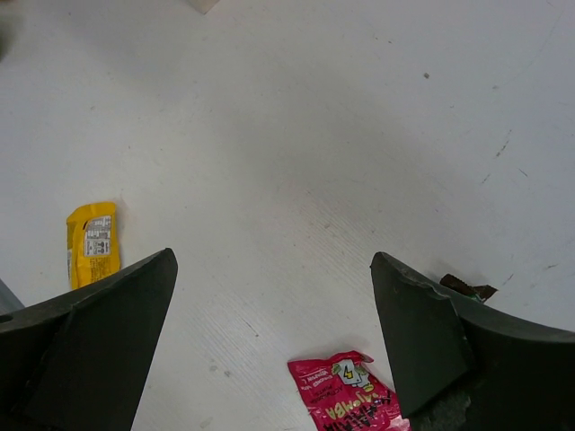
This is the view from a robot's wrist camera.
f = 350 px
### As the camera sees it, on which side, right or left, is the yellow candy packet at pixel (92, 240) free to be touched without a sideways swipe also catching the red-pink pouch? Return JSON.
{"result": "left"}

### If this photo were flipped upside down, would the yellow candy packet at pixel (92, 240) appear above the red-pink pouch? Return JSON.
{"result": "no"}

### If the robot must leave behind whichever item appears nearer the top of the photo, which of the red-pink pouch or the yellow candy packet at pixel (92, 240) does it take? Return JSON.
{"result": "the red-pink pouch"}

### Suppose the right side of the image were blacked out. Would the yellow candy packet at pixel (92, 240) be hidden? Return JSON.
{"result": "no"}

